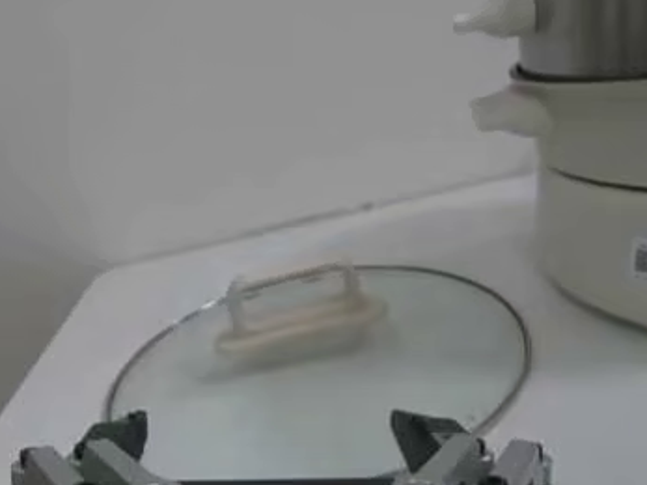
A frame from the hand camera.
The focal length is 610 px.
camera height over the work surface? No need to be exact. 22 cm
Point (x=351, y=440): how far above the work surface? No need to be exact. 0 cm
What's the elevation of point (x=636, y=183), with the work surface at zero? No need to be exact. 10 cm
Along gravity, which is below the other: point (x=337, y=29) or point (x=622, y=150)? Point (x=622, y=150)
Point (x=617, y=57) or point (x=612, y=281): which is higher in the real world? Point (x=617, y=57)
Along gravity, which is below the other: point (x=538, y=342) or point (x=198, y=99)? Point (x=538, y=342)
